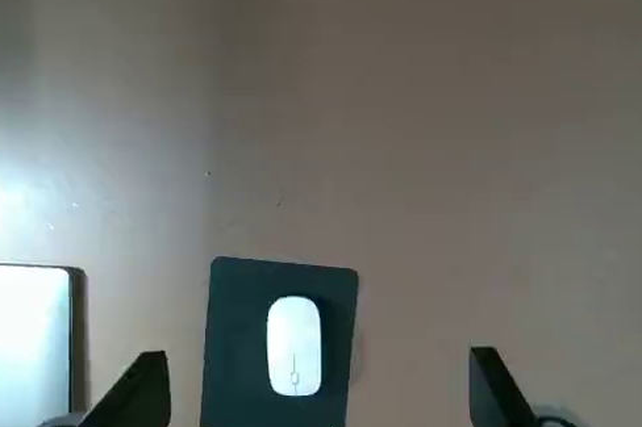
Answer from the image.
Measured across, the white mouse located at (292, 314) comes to 55 mm.
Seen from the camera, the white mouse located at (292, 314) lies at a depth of 530 mm.
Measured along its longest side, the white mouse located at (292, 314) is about 108 mm.
